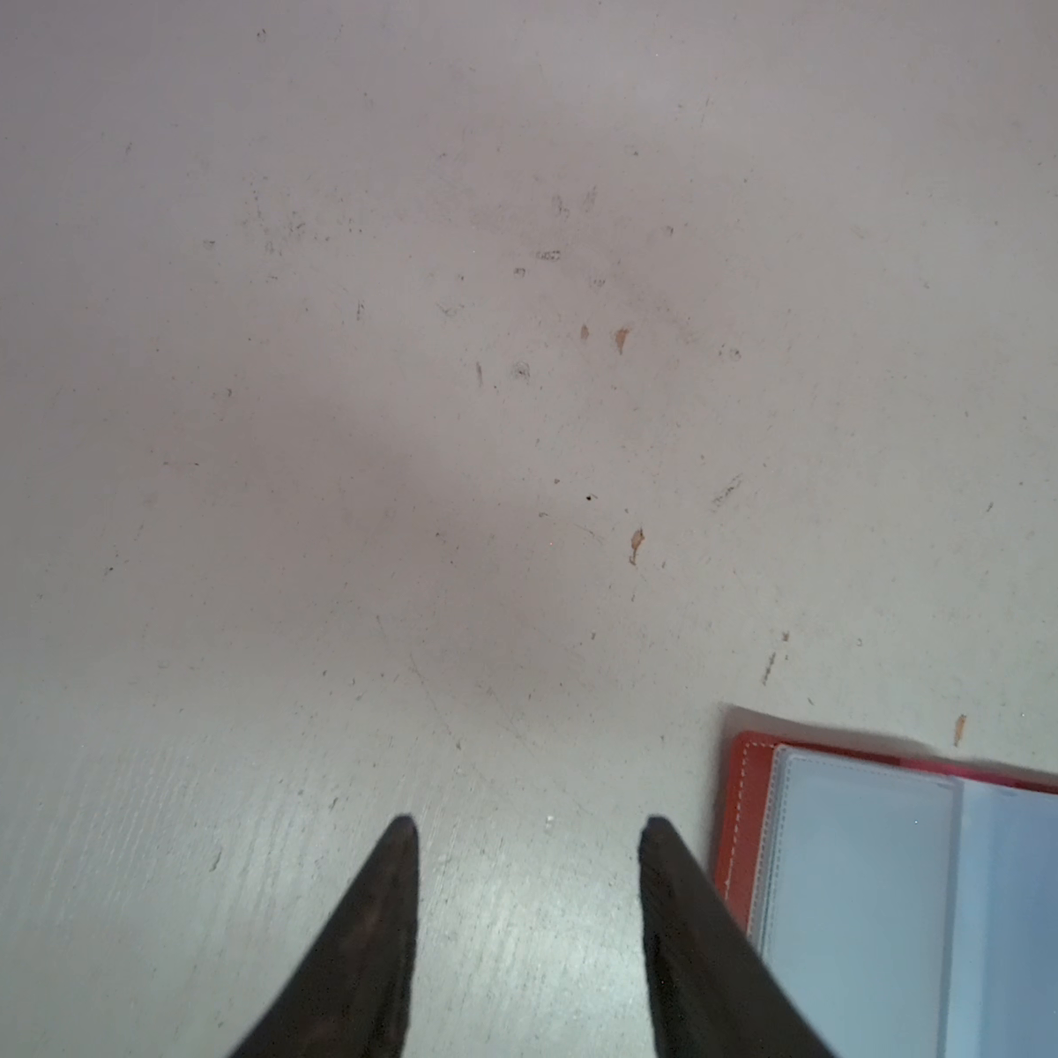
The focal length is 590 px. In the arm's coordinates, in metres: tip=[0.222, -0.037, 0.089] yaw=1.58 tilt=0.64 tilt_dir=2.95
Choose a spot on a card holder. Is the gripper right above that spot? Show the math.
Card holder: at (962, 915)
Where the gripper would land: (482, 752)
Gap right in the picture: about 0.150 m
Gap up in the picture: about -0.050 m
Picture right, in the arm's axes = (cos(yaw), sin(yaw)) = (cos(1.58), sin(1.58)) = (-0.009, 1.000)
Picture up, in the arm's axes = (-sin(yaw), cos(yaw)) = (-1.000, -0.009)
Move = gap right * picture right + gap up * picture up = 0.150 * (-0.009, 1.000) + (-0.050) * (-1.000, -0.009) = (0.049, 0.150) m
Target = tip + move = (0.222, -0.037) + (0.049, 0.150) = (0.271, 0.113) m
Distance to move = sqrt(0.049^2 + 0.150^2) = 0.158 m
Lined up (within 0.02 m)? 0.158 >= 0.02, so no
